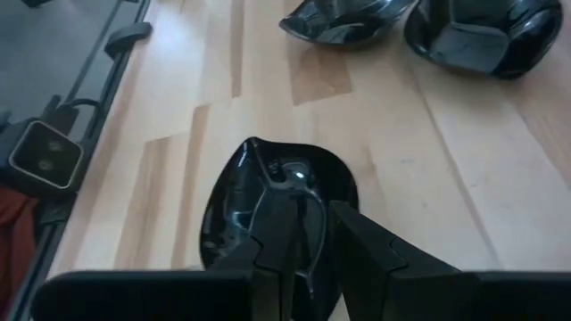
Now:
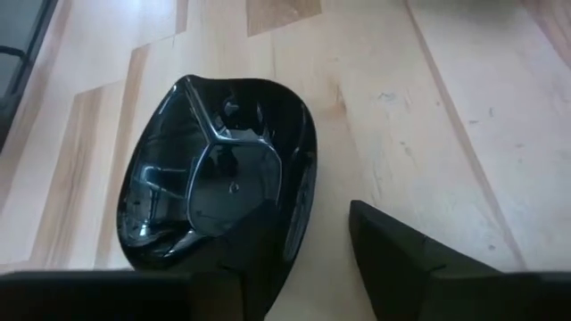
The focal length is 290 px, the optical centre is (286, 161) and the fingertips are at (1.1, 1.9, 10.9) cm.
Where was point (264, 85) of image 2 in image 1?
[314, 150]
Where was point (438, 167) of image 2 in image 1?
[448, 218]
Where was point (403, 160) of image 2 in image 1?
[421, 211]
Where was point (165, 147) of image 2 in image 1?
[242, 194]
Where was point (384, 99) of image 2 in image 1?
[406, 163]
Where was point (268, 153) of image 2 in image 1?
[316, 203]
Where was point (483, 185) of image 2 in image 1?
[483, 234]
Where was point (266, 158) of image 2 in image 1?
[316, 205]
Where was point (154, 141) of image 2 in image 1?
[240, 191]
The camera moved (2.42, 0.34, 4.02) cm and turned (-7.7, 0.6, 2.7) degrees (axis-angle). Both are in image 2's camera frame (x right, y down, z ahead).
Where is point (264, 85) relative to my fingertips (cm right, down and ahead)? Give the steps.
Match in image 1: (314, 150)
Lens distortion: small
With the camera's turn undone = (314, 150) rotated by (7.7, -0.6, -2.7) degrees = (310, 109)
Disparity in x = 310 − 264 = 46 px
Pixels from centre = 310 − 286 = 24 px
Depth = (focal length × move right − pixels from centre × move ahead) ÷ disparity = (290 × 2.42 − 24 × 4.02) ÷ 46 = (701.8 − 96.48) ÷ 46 = 605.32 ÷ 46 = 13.2 cm
Right of the camera = (x − centre x) × depth ÷ focal length = (264 − 286) × 13.2 ÷ 290 = -1.0 cm
Down from the camera = (y − centre y) × depth ÷ focal length = (85 − 161) × 13.2 ÷ 290 = -3.5 cm
Offset = (right, down, depth) − fingertips = (-1.0, -3.5, 13.2) − (1.1, 1.9, 10.9) = (-2.1, -5.4, 2.3) cm
Would closing now pinch that exact spot? no
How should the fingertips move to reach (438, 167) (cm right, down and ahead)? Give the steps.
Match in image 1: (448, 218)
Lens distortion: small
With the camera's turn undone = (448, 218) rotated by (7.7, -0.6, -2.7) degrees = (443, 171)
Disparity in x = 443 − 438 = 5 px, too small to triangulate
Depth by eye ≈ 11.3 cm
Right of the camera = (x − centre x) × depth ÷ focal length = (438 − 286) × 11.3 ÷ 290 = 5.9 cm
Down from the camera = (y − centre y) × depth ÷ focal length = (167 − 161) × 11.3 ÷ 290 = 0.2 cm
Offset = (right, down, depth) − fingertips = (5.9, 0.2, 11.3) − (1.1, 1.9, 10.9) = (4.8, -1.7, 0.4) cm
Would closing now pinch that exact spot? maybe
